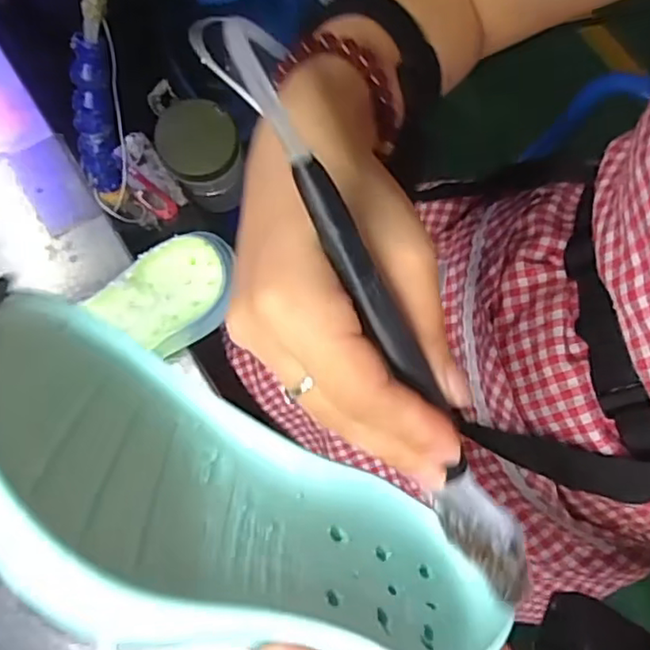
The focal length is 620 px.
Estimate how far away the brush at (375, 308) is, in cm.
19.8
